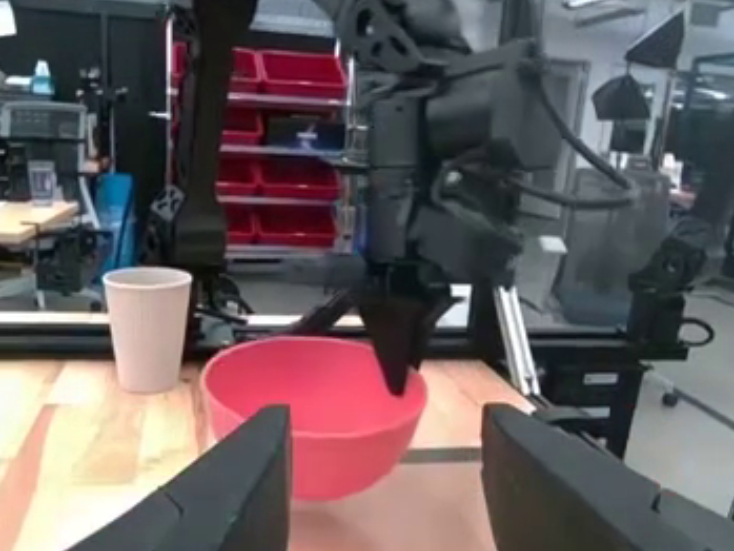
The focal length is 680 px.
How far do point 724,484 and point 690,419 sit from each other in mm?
603

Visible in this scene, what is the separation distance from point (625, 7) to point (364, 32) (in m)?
5.007

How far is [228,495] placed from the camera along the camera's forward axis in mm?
72

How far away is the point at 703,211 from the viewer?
2.686ft

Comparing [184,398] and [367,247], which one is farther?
[184,398]

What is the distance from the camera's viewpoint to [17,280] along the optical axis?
254.8 cm

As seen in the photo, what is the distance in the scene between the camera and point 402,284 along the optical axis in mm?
461

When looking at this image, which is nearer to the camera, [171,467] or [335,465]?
[335,465]

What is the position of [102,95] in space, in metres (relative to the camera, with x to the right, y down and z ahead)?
(-1.590, -1.072, 4.057)

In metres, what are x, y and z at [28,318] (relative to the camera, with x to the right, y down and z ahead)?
(-0.405, 0.051, 0.787)

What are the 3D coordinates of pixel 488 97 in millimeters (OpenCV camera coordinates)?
(70, -103, 411)

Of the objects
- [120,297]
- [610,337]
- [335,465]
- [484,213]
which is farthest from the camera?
[610,337]

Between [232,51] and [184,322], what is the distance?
0.865 feet

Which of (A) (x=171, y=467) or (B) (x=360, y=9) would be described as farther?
(A) (x=171, y=467)

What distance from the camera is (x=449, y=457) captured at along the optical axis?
563mm

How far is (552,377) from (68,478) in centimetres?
57.6

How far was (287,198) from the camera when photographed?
4.276 metres

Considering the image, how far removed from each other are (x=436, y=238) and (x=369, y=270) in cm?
5.0

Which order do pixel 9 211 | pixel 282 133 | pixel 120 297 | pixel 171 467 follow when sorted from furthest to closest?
pixel 282 133 > pixel 9 211 > pixel 120 297 > pixel 171 467

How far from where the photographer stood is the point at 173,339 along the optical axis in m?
0.642

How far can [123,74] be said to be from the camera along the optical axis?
4.125 meters

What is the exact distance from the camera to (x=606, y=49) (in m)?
4.869

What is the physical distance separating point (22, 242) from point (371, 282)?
1673mm
